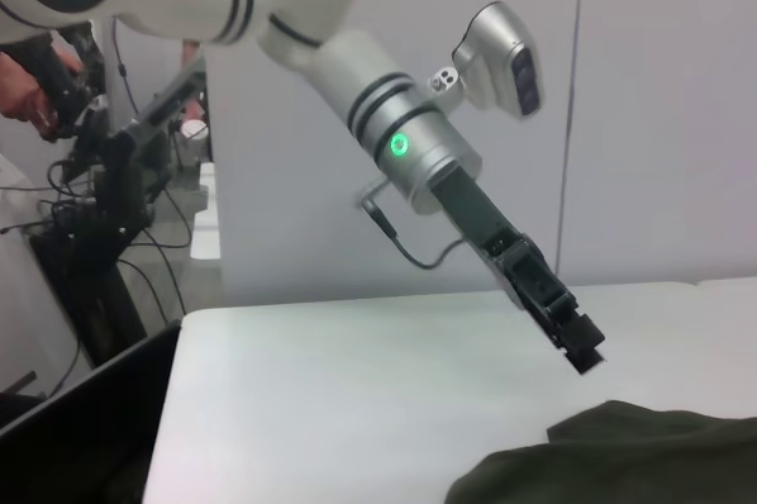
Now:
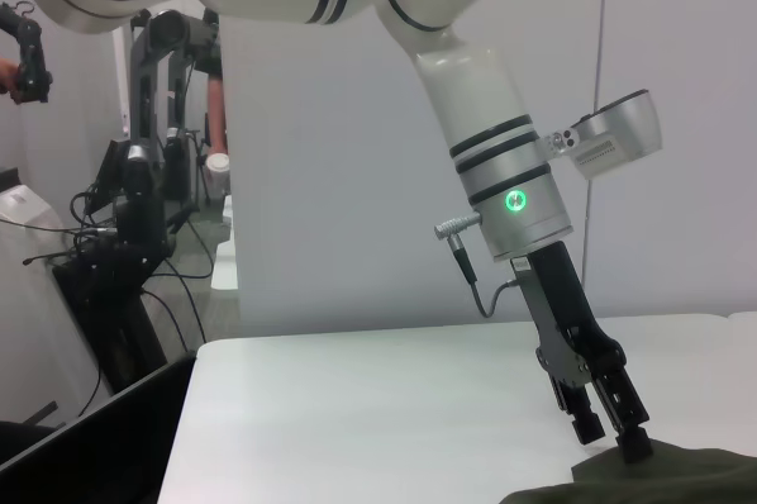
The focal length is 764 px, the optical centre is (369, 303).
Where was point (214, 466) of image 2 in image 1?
[204, 431]
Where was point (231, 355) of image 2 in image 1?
[215, 323]
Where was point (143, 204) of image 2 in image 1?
[120, 173]
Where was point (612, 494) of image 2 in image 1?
[586, 454]
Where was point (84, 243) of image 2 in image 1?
[61, 212]
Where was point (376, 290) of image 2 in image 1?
[358, 260]
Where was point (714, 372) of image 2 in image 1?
[684, 339]
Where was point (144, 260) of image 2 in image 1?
[123, 229]
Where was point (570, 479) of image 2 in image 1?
[545, 440]
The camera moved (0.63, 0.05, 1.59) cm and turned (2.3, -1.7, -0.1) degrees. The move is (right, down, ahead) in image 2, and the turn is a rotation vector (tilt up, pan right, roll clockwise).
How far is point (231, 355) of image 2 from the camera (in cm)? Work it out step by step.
Same point in image 1: (215, 323)
Lens distortion: small
Without the rotation = (215, 323) rotated by (-2.3, 1.7, 0.1) degrees = (238, 353)
Parallax in x = 238 - 231 = 7 px, too small to triangulate
Depth ≈ 79.4 cm
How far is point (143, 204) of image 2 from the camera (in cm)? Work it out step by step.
Same point in image 1: (120, 173)
Lens distortion: small
Without the rotation = (120, 173) rotated by (-2.3, 1.7, 0.1) degrees = (146, 205)
Parallax in x = 146 - 143 = 3 px, too small to triangulate
Depth ≈ 152.8 cm
